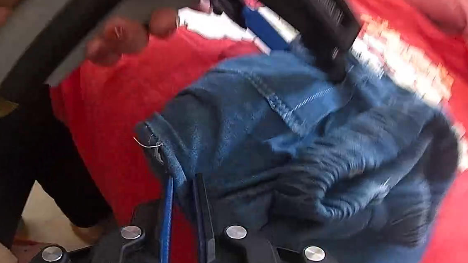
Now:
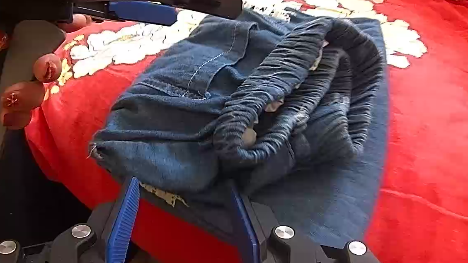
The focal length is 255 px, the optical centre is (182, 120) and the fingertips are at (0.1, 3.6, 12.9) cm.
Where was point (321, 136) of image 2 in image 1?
[400, 215]
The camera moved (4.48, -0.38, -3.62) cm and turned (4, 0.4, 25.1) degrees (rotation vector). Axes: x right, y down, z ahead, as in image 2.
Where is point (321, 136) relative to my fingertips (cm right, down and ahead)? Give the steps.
Match in image 1: (400, 215)
Lens distortion: too large to triangulate
Depth by eye ~ 11.1 cm
Right of the camera ~ 6.8 cm
Down from the camera ~ 0.8 cm
Offset = (right, down, depth) - fingertips = (6.8, 0.8, 11.1) - (0.1, 3.6, 12.9) = (6.7, -2.8, -1.8) cm
Would the fingertips close on that exact spot? no
